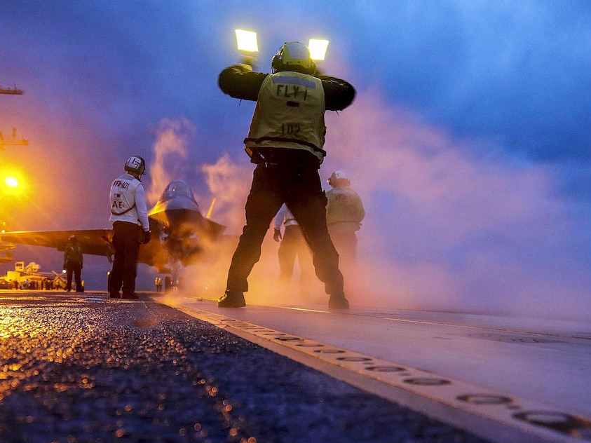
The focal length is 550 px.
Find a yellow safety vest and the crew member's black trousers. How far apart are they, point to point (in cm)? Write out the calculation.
Yellow safety vest: pixel (289, 114), depth ≈ 340.5 cm
Crew member's black trousers: pixel (303, 207), depth ≈ 364.2 cm
Gap in the image plane ≈ 56.4 cm
Depth gap = 364.2 - 340.5 = 23.7 cm
Total distance = √(gap in the image plane² + depth gap²) = √(56.4² + 23.7²) = 61.2 cm
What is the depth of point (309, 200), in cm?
363.1
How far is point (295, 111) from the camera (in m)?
3.410
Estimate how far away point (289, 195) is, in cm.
364.0
